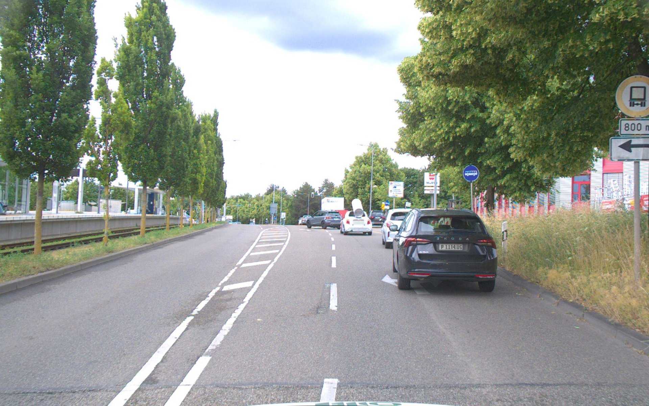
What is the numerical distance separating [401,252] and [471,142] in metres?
12.7

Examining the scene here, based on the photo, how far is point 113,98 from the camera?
788 inches

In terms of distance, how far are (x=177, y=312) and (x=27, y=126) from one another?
7.63 meters

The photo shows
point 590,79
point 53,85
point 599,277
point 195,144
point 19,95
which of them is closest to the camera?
point 599,277

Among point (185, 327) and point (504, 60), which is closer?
point (185, 327)

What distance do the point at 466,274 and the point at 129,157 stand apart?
19.0m

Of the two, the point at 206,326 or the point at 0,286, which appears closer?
the point at 206,326

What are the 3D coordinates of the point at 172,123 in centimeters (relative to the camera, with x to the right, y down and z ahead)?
(-719, -332, 2503)

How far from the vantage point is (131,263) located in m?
14.2

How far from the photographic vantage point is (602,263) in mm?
10276

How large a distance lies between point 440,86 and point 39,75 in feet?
31.5

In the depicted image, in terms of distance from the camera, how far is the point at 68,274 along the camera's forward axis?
11.9m

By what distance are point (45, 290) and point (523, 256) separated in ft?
32.2

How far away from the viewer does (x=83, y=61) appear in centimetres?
1423

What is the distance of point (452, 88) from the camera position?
12053 millimetres

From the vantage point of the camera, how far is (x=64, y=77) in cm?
1456

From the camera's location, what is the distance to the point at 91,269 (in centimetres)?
1301

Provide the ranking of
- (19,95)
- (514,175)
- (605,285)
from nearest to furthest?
1. (605,285)
2. (19,95)
3. (514,175)

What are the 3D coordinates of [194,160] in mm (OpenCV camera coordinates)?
(-8764, -2407, 35483)

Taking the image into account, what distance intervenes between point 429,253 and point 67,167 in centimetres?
1037

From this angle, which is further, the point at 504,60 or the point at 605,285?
the point at 504,60

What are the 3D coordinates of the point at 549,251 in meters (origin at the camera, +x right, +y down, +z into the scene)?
(4.60, 1.04, 11.41)

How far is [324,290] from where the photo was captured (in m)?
9.85
